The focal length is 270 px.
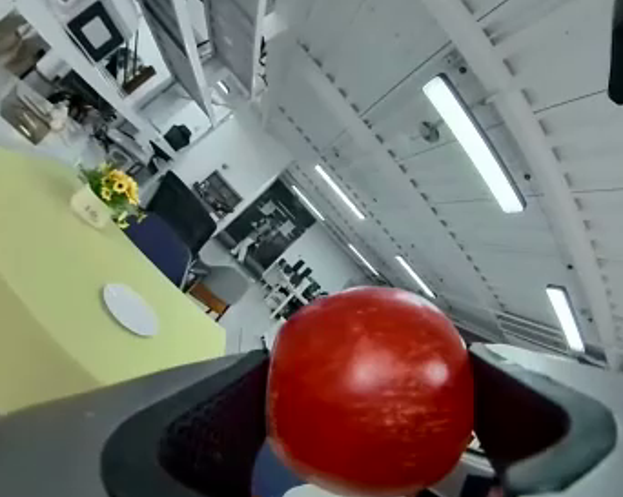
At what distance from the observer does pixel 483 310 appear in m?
4.16

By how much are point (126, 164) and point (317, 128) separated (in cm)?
308.0

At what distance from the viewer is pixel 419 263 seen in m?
5.05

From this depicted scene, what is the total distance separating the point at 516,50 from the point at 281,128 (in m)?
4.52

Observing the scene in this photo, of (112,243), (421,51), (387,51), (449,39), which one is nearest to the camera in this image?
(112,243)

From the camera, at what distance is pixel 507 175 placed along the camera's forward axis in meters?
1.54

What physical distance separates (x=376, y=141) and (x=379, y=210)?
1808 mm

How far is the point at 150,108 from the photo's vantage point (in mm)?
2110

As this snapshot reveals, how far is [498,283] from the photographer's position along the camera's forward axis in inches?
132.88

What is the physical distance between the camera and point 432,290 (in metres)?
4.86

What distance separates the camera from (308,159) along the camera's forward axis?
5.20 metres

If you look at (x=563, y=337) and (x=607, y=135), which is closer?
(x=607, y=135)

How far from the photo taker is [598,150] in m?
1.10

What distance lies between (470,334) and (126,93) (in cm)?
758.4

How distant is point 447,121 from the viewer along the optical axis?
159.2 centimetres

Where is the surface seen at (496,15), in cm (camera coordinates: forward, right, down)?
(103.6, 105.0, -137.2)

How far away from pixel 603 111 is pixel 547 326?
322.0cm

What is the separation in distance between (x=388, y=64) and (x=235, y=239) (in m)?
4.56

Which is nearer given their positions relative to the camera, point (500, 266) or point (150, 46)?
point (500, 266)

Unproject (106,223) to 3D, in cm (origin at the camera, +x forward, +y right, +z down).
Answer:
(74.2, -61.1, -6.0)

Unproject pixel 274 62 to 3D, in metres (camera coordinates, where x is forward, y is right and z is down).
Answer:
(2.984, -0.537, -2.287)

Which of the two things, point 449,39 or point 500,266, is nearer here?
point 449,39

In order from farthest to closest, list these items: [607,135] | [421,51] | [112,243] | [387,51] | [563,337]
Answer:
[563,337], [387,51], [421,51], [607,135], [112,243]
